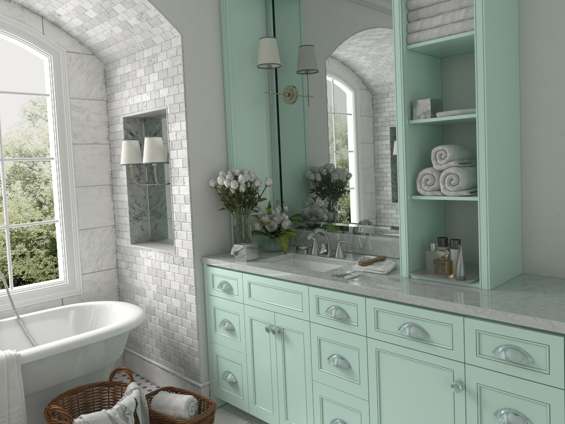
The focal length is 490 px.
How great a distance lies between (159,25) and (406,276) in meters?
2.40

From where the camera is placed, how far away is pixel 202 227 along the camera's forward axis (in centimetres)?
361

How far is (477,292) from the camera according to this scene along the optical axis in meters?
2.36

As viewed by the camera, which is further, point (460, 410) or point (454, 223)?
point (454, 223)

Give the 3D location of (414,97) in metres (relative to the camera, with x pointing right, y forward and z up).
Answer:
(0.73, 2.73, 0.52)

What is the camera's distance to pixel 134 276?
421 centimetres

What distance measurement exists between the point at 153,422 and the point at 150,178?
77.6 inches

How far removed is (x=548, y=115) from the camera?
2.55 meters

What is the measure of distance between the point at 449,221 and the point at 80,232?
9.84 ft

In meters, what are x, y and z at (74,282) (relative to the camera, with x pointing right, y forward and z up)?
(-1.77, 4.15, -0.78)

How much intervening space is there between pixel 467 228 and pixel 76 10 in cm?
319

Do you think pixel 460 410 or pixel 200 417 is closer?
pixel 460 410

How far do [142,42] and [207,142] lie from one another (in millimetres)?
949

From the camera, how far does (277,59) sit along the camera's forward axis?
3621 millimetres

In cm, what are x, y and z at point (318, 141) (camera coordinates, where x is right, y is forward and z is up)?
(27, 367, 38)

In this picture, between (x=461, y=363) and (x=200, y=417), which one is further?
(x=200, y=417)

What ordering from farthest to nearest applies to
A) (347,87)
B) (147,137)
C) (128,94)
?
(128,94) > (147,137) > (347,87)

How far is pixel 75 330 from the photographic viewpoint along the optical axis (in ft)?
12.5

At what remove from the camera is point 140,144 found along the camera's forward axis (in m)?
4.26

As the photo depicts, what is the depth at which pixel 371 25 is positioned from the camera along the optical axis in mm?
3267

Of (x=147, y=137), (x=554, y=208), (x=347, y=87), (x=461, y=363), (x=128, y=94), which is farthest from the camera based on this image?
(x=128, y=94)

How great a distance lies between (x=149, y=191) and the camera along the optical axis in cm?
428

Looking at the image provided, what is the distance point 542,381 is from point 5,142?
877 cm
